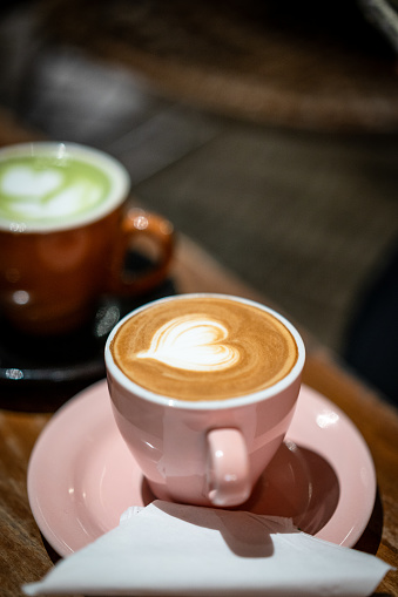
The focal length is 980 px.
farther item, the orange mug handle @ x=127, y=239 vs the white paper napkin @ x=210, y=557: the orange mug handle
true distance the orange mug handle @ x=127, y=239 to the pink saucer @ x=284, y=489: 215 mm
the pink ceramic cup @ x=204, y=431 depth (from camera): 392 mm
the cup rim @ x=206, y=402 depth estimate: 389 mm
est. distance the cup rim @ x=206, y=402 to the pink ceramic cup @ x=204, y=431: 12 mm
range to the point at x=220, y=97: 786 mm
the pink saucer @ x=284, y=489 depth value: 447 mm
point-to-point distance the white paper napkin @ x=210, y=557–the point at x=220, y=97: 476 mm
